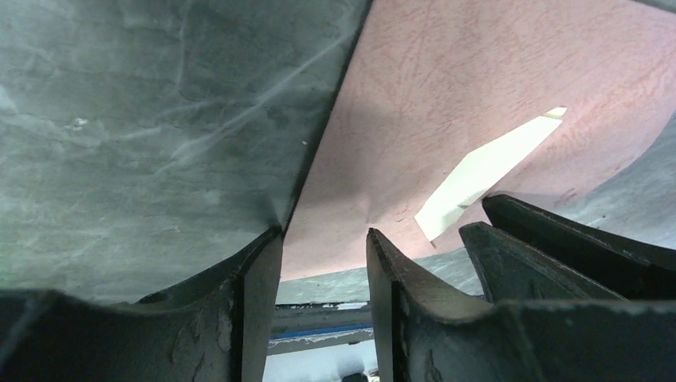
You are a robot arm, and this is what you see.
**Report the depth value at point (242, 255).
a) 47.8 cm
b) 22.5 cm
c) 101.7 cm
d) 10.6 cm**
d) 10.6 cm

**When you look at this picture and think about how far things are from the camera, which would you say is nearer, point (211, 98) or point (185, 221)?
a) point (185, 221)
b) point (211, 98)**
b) point (211, 98)

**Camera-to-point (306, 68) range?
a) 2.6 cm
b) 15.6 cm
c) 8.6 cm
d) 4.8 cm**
c) 8.6 cm

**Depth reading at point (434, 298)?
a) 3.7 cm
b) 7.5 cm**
b) 7.5 cm

